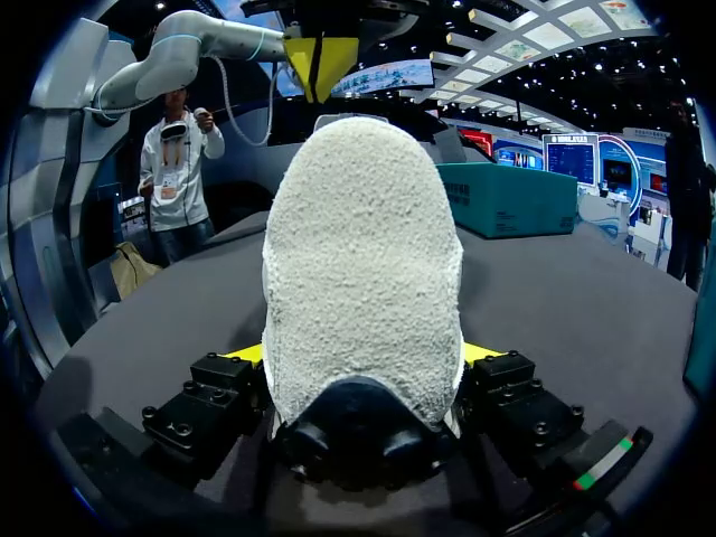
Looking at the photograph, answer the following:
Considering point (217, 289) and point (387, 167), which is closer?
point (387, 167)

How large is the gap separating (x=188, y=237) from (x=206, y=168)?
1683 millimetres

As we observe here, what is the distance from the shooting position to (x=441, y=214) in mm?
70

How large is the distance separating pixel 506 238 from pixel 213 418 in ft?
1.578

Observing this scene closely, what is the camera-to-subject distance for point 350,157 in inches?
2.72

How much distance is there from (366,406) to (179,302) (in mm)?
281

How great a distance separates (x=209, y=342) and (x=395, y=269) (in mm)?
181

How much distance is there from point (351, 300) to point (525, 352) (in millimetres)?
152

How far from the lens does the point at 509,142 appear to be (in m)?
5.184

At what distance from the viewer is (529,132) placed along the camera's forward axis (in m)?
5.075

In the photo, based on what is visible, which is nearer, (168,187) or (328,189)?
(328,189)

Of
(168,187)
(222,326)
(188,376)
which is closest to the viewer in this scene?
(188,376)

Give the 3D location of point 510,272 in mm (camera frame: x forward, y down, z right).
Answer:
(262, 19, 190)

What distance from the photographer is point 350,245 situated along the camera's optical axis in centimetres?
6.6

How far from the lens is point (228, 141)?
212.5cm

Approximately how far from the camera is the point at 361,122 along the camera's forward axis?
0.235 feet

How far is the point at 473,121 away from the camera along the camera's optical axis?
5.342 meters

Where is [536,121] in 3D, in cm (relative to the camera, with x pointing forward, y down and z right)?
(482.5, -411.3, 523.4)

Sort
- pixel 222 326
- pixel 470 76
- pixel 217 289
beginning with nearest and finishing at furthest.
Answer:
pixel 222 326
pixel 217 289
pixel 470 76

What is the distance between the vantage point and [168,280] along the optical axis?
0.285 metres

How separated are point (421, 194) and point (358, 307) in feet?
0.126

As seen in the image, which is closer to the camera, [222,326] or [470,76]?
[222,326]

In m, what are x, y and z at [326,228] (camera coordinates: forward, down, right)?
(0.067, -0.008, -0.011)
